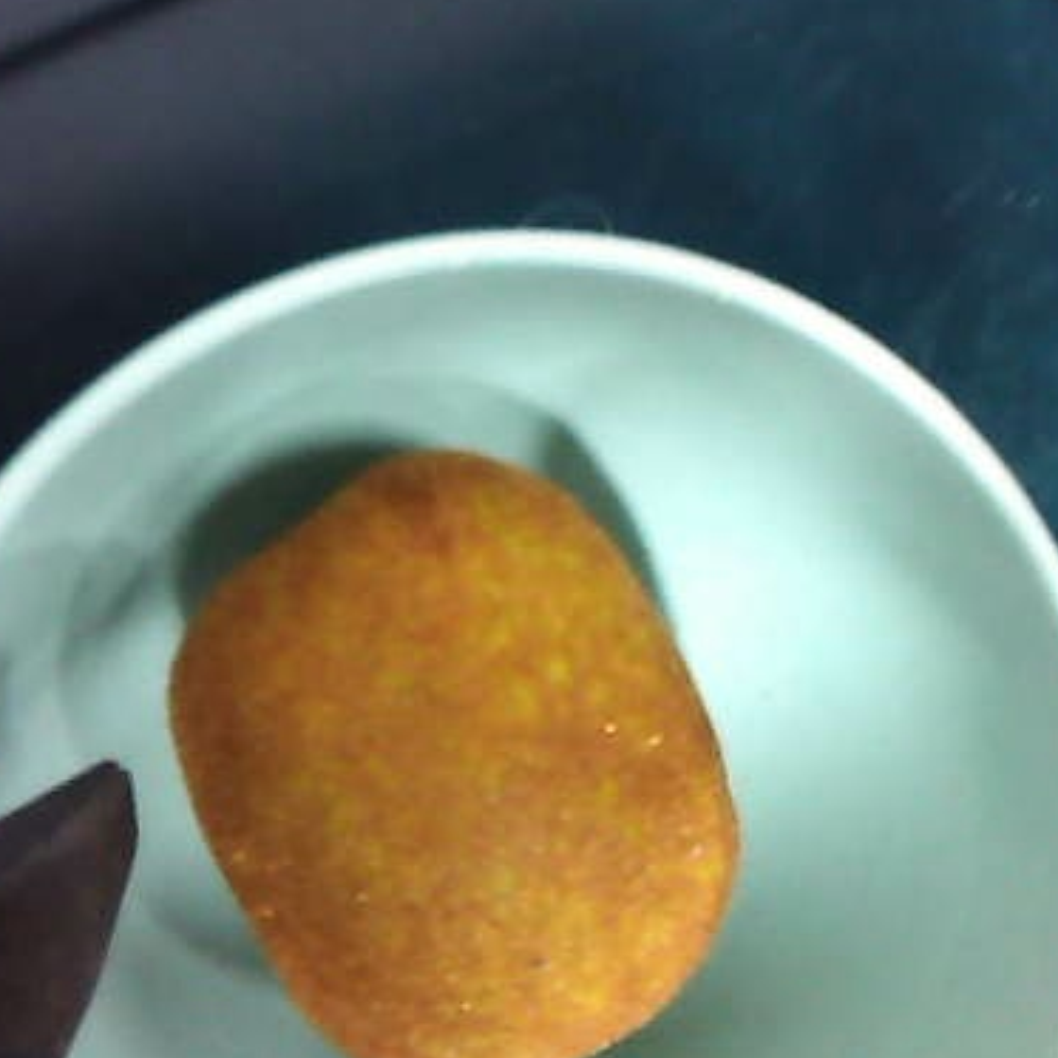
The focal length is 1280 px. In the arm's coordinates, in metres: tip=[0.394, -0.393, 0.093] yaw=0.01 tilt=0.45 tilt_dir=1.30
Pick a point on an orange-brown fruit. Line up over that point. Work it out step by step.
Orange-brown fruit: at (458, 767)
Going straight down, the gripper lands at: (605, 762)
Gap right in the image ≈ -0.016 m
Gap up in the image ≈ 0.000 m
Image right, in the arm's axes = (cos(yaw), sin(yaw)) = (cos(0.01), sin(0.01)) = (1.000, 0.010)
Image up, in the arm's axes = (-sin(yaw), cos(yaw)) = (-0.010, 1.000)
Move = gap right · image right + gap up · image up = -0.016 · (1.000, 0.010) + 0.000 · (-0.010, 1.000) = (-0.016, 0.000) m
New position = tip + move = (0.394, -0.393) + (-0.016, 0.000) = (0.378, -0.393) m
Length of the move = √((-0.016)² + 0.000²) = 0.016 m
Lined up before the move (within 0.02 m)? 0.016 < 0.02, so yes
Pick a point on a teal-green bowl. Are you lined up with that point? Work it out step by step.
Teal-green bowl: at (880, 568)
Going straight down, the gripper lands at: (605, 762)
Gap right in the image ≈ 0.036 m
Gap up in the image ≈ 0.021 m
Image right, in the arm's axes = (cos(yaw), sin(yaw)) = (cos(0.01), sin(0.01)) = (1.000, 0.010)
Image up, in the arm's axes = (-sin(yaw), cos(yaw)) = (-0.010, 1.000)
Move = gap right · image right + gap up · image up = 0.036 · (1.000, 0.010) + 0.021 · (-0.010, 1.000) = (0.036, 0.021) m
New position = tip + move = (0.394, -0.393) + (0.036, 0.021) = (0.430, -0.372) m
Length of the move = √(0.036² + 0.021²) = 0.042 m
Lined up (within 0.02 m)? 0.042 ≥ 0.02, so no
